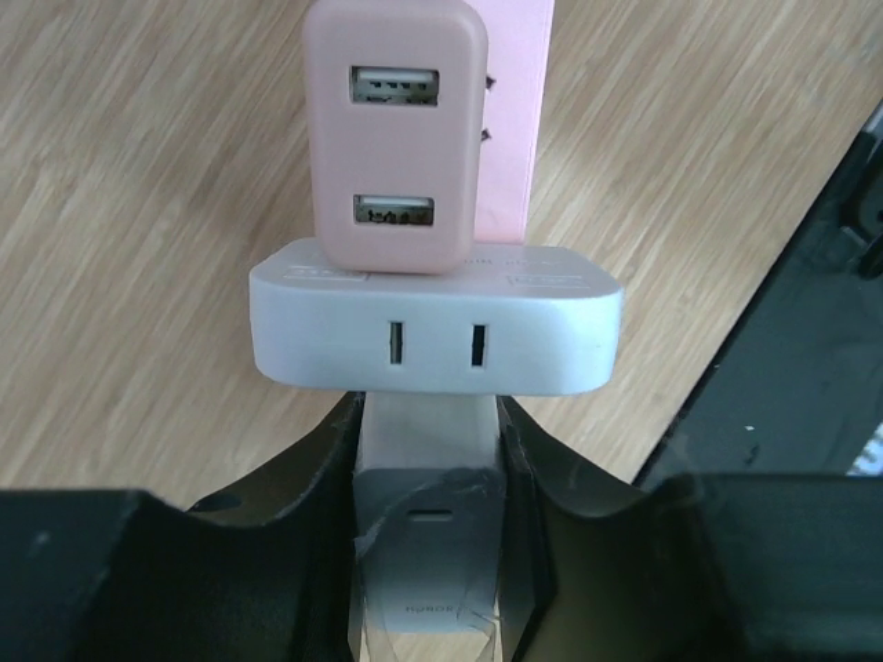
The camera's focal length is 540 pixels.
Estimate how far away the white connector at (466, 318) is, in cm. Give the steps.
True size ≈ 5.5 cm
Endpoints: (252, 312), (618, 323)
Size in the image = √((618 - 252)² + (323 - 312)²) = 366 px
Distance from the camera = focal length × true size / size in the image = 540 × 5.5 / 366 = 8.1 cm
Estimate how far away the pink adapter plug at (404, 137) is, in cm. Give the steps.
True size ≈ 2.4 cm
Endpoints: (309, 137), (480, 137)
Size in the image = 480 - 309 = 171 px
Distance from the camera = focal length × true size / size in the image = 540 × 2.4 / 171 = 7.6 cm
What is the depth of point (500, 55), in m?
0.106
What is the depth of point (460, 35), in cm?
6.9
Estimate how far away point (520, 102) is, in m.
0.110
